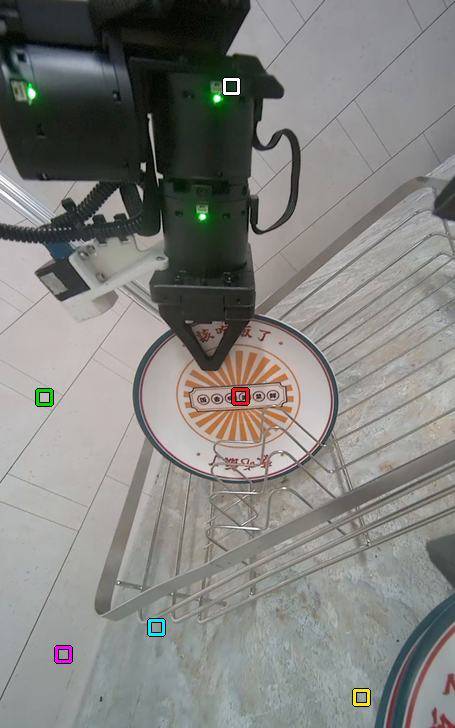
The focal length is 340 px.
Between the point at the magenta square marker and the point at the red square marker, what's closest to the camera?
The point at the red square marker is closer.
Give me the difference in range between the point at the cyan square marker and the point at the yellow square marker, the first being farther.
Close to 17.0 cm.
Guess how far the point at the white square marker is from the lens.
I'd estimate 18.3 cm.
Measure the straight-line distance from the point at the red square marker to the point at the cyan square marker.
roughly 27.6 cm
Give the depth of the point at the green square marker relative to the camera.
Approximately 59.4 cm.
